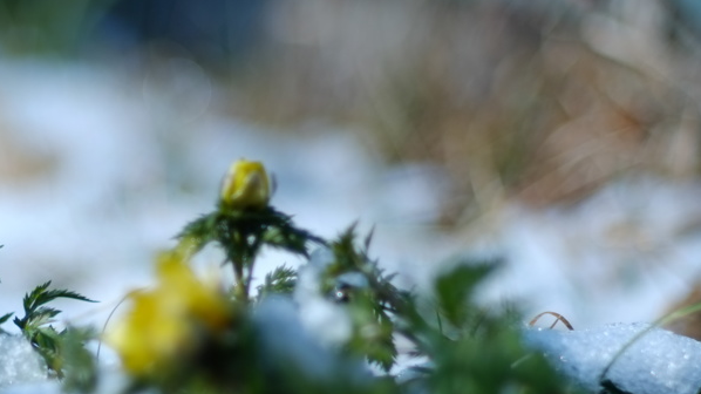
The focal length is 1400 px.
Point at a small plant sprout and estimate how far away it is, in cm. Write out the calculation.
Location: (245, 224)
Edges: (235, 294), (261, 164)
Size in the image = √((261 - 235)² + (294 - 164)²) = 133 px
Physical size ≈ 4.0 cm
Distance from the camera = focal length · physical size / size in the image = 1400 · 4.0 / 133 = 42.1 cm
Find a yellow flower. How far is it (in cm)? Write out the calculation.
Location: (169, 319)
Edges: (123, 361), (209, 283)
Size in the image = √((209 - 123)² + (361 - 283)²) = 116 px
Physical size ≈ 2.9 cm
Distance from the camera = focal length · physical size / size in the image = 1400 · 2.9 / 116 = 35.0 cm
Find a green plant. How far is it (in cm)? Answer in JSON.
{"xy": [352, 382], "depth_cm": 34.2}
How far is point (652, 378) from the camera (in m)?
0.453
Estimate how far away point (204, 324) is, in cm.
34.8
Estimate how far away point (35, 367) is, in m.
0.436
